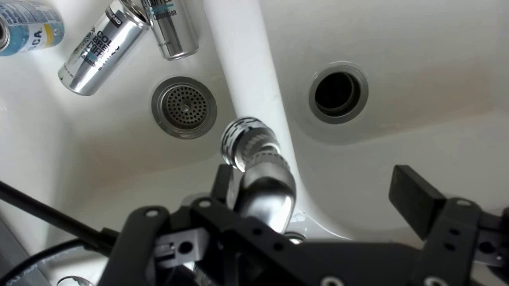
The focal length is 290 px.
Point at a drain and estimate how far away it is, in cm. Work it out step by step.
Pixel: (184, 109)
Endpoints: (152, 107), (216, 107)
Span in the image = 216 − 152 = 64 px
Actual span ≈ 11.4 cm
Distance from the camera = focal length × actual span ÷ span in the image = 290 × 11.4 ÷ 64 = 51.7 cm
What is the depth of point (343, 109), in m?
0.586
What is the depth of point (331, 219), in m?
0.371
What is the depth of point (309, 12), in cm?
50.6
